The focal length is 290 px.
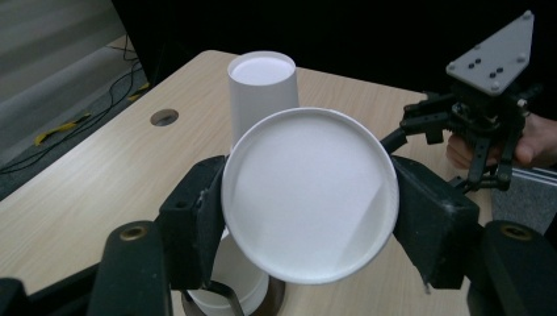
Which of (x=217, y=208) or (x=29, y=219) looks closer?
(x=217, y=208)

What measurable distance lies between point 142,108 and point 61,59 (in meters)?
1.292

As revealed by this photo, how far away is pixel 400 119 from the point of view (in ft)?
1.585

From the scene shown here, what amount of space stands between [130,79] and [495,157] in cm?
199.6

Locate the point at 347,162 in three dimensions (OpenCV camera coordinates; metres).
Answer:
(0.021, 0.001, 0.089)

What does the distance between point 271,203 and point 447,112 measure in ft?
0.971

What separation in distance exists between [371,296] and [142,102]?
49.5 centimetres

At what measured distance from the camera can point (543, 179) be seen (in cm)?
117.0

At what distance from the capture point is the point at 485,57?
249mm

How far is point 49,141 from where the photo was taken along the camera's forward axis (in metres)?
1.408

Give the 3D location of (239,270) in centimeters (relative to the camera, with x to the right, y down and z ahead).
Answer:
(-3.0, 8.6, 21.7)

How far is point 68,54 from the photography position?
1441 mm

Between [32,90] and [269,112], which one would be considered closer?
[269,112]

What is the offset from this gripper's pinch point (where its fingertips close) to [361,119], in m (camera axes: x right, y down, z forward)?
(0.132, -0.074, 0.372)

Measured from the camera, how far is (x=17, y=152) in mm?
1348

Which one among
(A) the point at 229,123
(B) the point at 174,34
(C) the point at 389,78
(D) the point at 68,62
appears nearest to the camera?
(A) the point at 229,123

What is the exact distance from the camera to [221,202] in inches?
3.45

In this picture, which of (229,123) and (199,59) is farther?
(199,59)

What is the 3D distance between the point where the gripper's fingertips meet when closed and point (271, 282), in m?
0.215

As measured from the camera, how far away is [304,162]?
0.089 metres

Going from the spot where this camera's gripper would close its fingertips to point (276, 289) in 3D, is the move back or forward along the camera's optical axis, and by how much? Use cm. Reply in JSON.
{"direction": "forward", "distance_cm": 17.4}

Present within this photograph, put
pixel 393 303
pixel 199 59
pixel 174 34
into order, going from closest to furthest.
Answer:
1. pixel 393 303
2. pixel 199 59
3. pixel 174 34

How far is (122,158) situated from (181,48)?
1.121 meters

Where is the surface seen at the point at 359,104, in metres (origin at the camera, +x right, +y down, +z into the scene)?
(0.145, -0.096, 0.513)

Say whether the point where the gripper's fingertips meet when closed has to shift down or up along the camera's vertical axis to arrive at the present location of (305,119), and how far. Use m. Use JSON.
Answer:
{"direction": "up", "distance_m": 0.020}

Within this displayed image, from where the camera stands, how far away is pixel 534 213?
3.465 ft

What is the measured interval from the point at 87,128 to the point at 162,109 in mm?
1248
